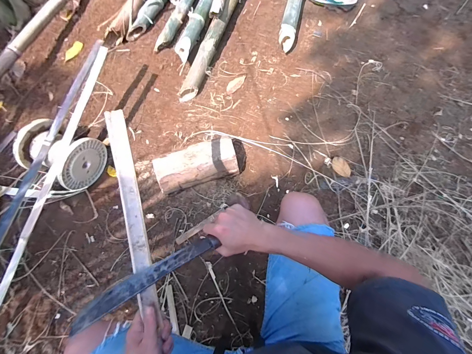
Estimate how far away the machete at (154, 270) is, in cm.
48.1
